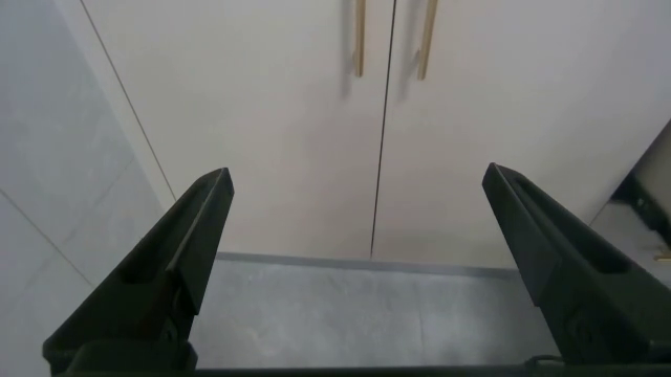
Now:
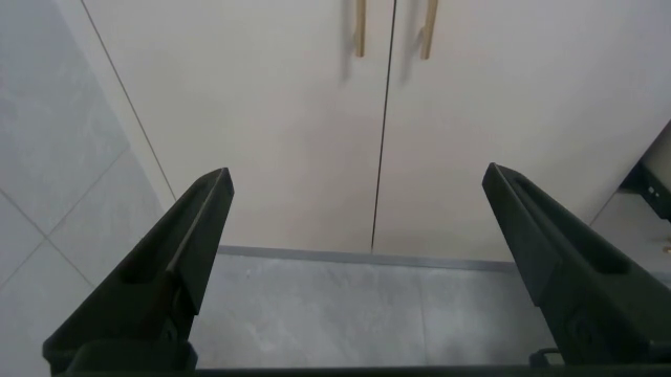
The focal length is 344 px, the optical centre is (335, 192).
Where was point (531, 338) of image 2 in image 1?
[525, 344]
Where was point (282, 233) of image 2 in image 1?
[283, 240]
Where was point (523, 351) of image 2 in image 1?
[518, 356]
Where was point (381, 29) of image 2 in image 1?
[379, 49]
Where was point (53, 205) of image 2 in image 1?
[64, 218]
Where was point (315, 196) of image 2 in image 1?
[315, 205]
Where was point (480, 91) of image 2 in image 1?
[475, 107]
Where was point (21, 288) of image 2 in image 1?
[33, 298]
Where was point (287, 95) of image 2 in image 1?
[289, 110]
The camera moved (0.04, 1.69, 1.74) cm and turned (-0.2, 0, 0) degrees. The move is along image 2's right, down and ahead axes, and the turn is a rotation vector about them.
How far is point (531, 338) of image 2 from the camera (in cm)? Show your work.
Match in image 1: (525, 344)
Lens distortion: small
Corrected for the turn = (525, 344) rotated by (0.2, 0, 0) degrees = (525, 343)
Parallax in x = 525 - 531 = -6 px, too small to triangulate
Depth by eye ~ 76.6 cm
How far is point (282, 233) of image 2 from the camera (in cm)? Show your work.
Match in image 1: (283, 240)
Lens distortion: small
Corrected for the turn = (283, 240) rotated by (0.2, 0, 0) degrees = (283, 239)
Parallax in y = 239 - 233 = 6 px, too small to triangulate
Depth by eye ~ 75.6 cm
